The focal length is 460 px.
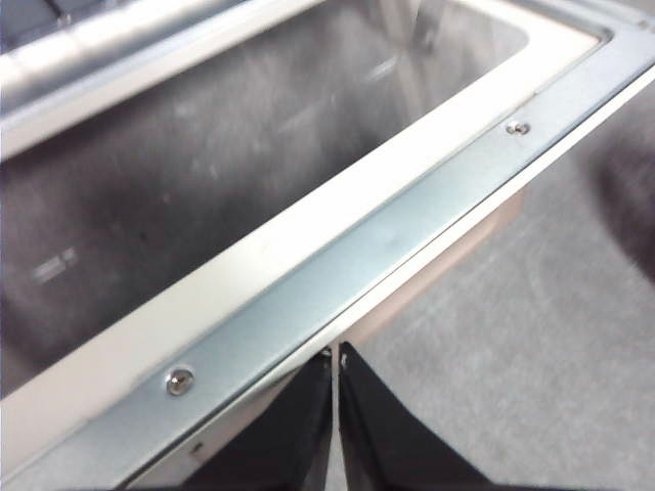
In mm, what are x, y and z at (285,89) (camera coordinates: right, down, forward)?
(-25, -80, 236)

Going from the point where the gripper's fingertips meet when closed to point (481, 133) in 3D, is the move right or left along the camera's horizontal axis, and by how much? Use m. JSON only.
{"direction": "right", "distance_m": 0.045}

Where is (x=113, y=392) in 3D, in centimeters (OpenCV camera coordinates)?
(-5.1, 3.4, 10.7)

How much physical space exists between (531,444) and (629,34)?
174 millimetres

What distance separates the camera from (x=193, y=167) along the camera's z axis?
214 millimetres

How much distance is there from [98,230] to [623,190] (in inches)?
11.03

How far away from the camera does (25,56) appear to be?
0.21 metres

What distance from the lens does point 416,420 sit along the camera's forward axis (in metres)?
0.08

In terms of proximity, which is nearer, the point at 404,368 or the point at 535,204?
the point at 404,368

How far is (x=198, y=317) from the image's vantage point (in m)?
0.12

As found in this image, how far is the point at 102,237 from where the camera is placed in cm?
19.6

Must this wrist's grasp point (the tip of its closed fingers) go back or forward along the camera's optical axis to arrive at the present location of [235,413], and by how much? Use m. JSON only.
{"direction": "back", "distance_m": 0.028}

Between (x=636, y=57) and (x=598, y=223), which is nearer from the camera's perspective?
(x=636, y=57)

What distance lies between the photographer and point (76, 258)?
19.2 cm

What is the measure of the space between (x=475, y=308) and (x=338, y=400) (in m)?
0.15

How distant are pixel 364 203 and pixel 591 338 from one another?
17.2cm

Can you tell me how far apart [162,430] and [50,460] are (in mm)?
24

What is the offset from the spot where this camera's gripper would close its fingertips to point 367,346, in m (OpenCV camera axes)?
(0.016, 0.021, 0.087)

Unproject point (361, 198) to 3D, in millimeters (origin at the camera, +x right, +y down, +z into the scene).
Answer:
(8, -14, 134)

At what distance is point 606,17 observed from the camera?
169 mm

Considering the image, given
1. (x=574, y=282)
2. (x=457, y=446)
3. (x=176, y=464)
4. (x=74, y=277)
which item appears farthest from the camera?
(x=574, y=282)

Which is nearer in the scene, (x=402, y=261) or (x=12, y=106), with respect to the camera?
(x=402, y=261)

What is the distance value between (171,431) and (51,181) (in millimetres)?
152

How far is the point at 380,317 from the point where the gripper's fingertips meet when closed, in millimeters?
84

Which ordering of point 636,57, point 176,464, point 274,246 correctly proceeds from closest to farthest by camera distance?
point 176,464 < point 274,246 < point 636,57

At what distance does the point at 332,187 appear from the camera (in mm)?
139

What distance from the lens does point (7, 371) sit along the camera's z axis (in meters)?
0.17
